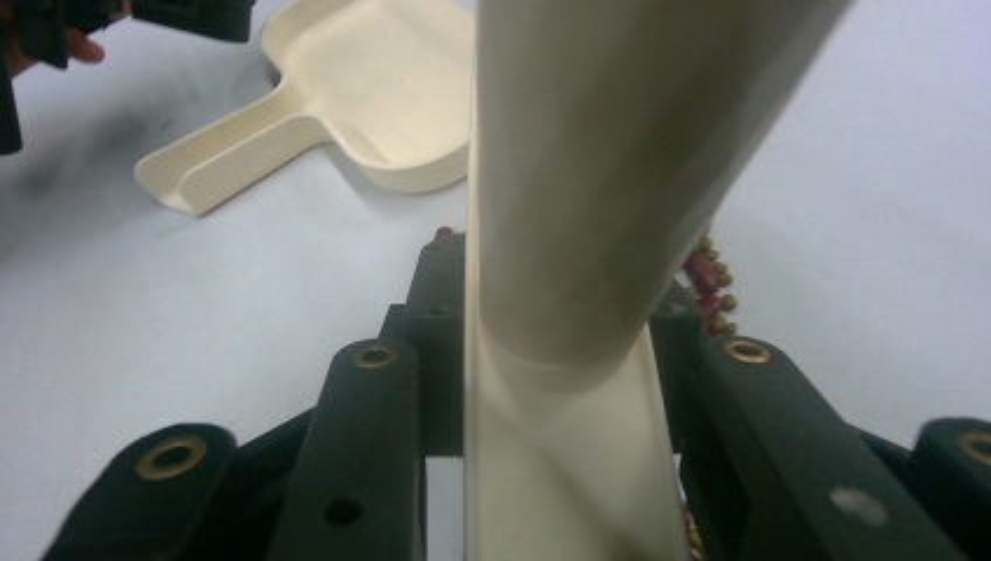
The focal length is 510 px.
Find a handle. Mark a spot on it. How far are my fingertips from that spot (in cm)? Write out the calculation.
Where the fingertips would meet: pixel (534, 310), depth ≈ 11.2 cm
Handle: pixel (204, 169), depth ≈ 21.8 cm
Forward = object depth - fingertip depth = 21.8 - 11.2 = 10.6 cm
Right of the fingertips ≈ -13.4 cm
Down from the fingertips ≈ -5.4 cm
Straight-line distance = √(forward² + right² + down²) = √(10.6² + (-13.4)² + (-5.4)²) = 17.9 cm
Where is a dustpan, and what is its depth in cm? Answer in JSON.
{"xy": [370, 57], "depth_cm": 27.6}
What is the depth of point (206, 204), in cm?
22.9
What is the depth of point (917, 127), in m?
0.186
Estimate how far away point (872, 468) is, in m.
0.053
